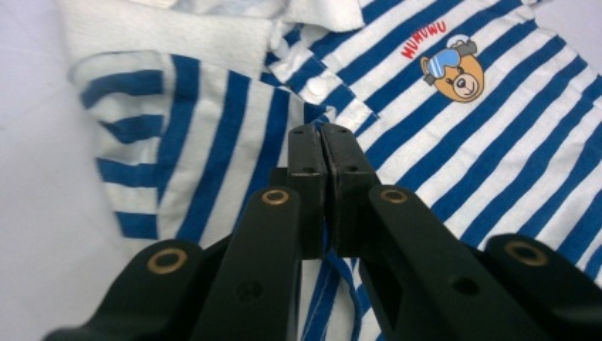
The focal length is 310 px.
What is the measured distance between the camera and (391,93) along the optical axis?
14.6cm

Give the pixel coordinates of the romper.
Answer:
(460, 164)

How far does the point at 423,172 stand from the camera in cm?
13.9

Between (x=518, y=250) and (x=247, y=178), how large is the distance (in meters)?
0.090

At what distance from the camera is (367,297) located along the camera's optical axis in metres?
0.121

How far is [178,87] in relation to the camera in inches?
4.35

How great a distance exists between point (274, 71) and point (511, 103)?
126 mm

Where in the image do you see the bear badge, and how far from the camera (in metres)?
(455,76), 0.158 metres

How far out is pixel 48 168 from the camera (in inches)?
4.42

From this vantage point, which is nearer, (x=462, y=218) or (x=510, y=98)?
(x=462, y=218)

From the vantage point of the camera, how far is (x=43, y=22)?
0.407ft

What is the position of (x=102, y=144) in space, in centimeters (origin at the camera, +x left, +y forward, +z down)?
(7.0, 10.9, -0.9)

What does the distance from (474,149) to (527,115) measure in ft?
0.135

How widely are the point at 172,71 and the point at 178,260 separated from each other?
73 millimetres

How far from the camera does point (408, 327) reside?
6.0 cm

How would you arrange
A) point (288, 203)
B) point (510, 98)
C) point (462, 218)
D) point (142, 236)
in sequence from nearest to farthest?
point (288, 203) → point (142, 236) → point (462, 218) → point (510, 98)

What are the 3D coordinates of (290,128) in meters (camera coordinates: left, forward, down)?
(0.005, 0.127, -0.017)

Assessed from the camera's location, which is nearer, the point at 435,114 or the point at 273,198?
the point at 273,198

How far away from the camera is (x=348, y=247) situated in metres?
0.086
